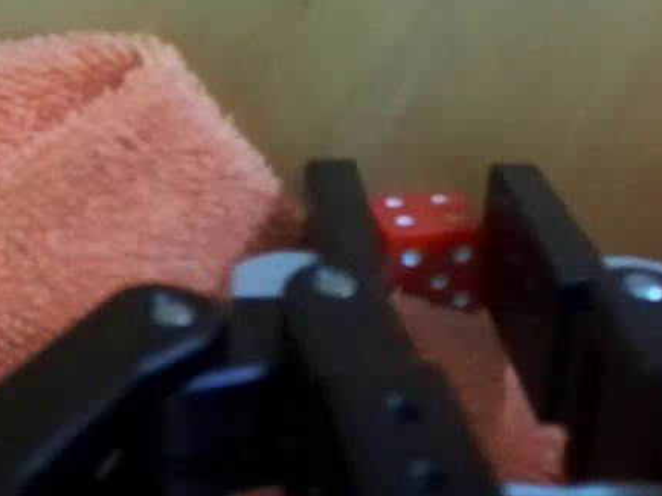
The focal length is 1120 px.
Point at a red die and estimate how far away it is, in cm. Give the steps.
Pixel: (430, 235)
Endpoints: (426, 194), (426, 298)
Span in pixels = 298 - 194 = 104 px
True span: about 1.6 cm
Distance from the camera = focal length * true span / span in pixels = 1120 * 1.6 / 104 = 17.2 cm
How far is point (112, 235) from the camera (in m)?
0.155
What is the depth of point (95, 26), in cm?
16.5
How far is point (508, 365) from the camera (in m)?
0.164
